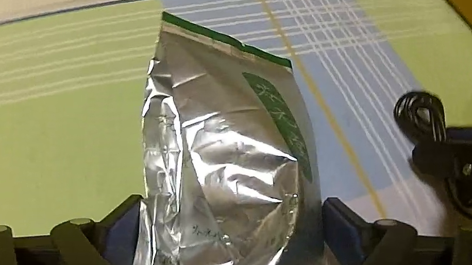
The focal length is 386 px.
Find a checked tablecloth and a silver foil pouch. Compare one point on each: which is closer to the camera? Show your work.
Checked tablecloth: pixel (38, 92), depth ≈ 20.0 cm
Silver foil pouch: pixel (223, 175), depth ≈ 13.3 cm
Depths: 13.3 < 20.0
Closer: silver foil pouch
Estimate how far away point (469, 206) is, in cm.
16.7
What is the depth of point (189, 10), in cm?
25.2
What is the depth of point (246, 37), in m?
0.242
